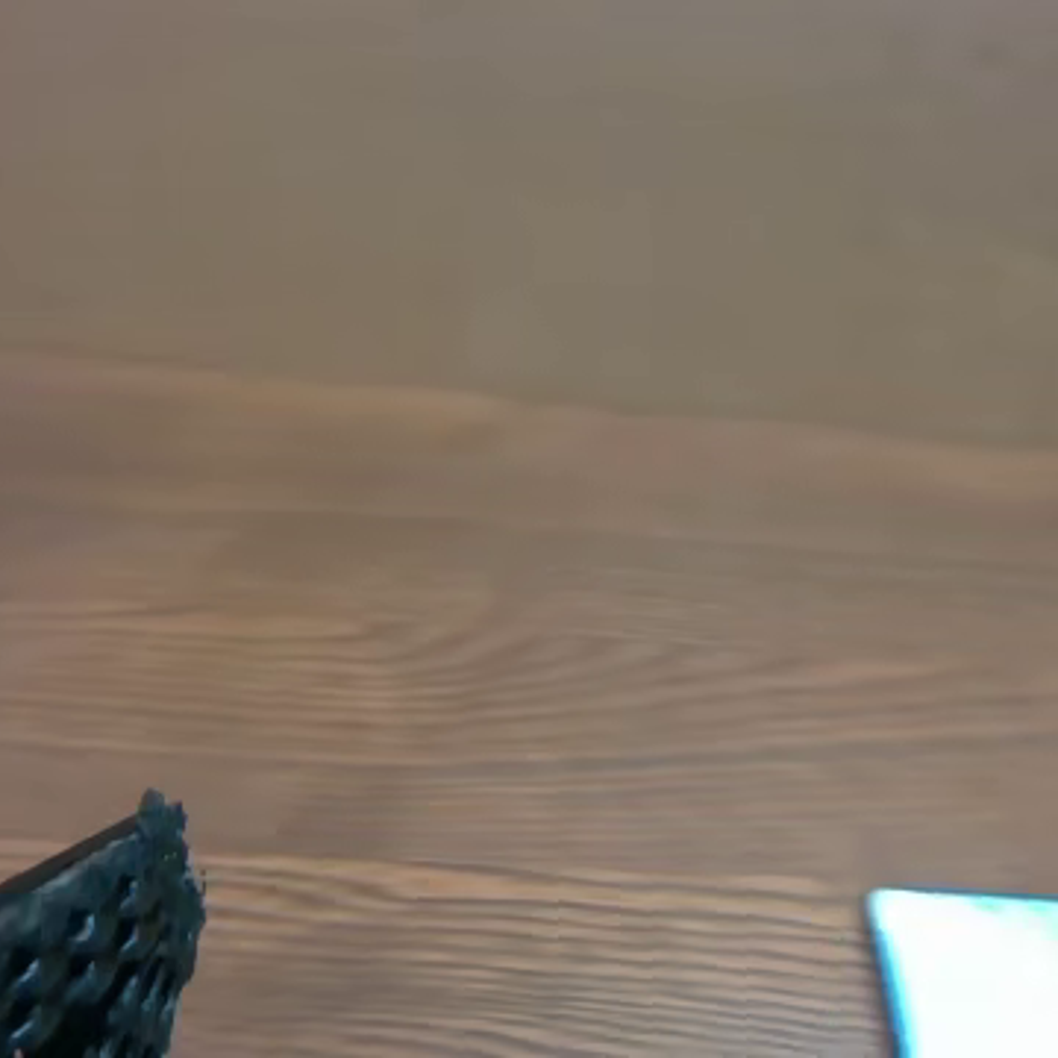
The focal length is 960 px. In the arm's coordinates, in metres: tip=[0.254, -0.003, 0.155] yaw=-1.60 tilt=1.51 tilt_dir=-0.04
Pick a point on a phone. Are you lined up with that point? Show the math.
Phone: at (988, 959)
Where the gripper would land, going straight down: below the image
Gap right in the image ≈ 0.119 m
Gap up in the image ≈ 0.112 m
Image right, in the arm's axes = (cos(yaw), sin(yaw)) = (cos(-1.60), sin(-1.60)) = (-0.029, -1.000)
Image up, in the arm's axes = (-sin(yaw), cos(yaw)) = (1.000, -0.029)
Move = gap right * image right + gap up * image up = 0.119 * (-0.029, -1.000) + 0.112 * (1.000, -0.029) = (0.109, -0.122) m
Goal = tip + move = (0.254, -0.003) + (0.109, -0.122) = (0.363, -0.125) m
Distance to move = sqrt(0.109^2 + (-0.122)^2) = 0.164 m
Lined up (within 0.02 m)? 0.164 >= 0.02, so no
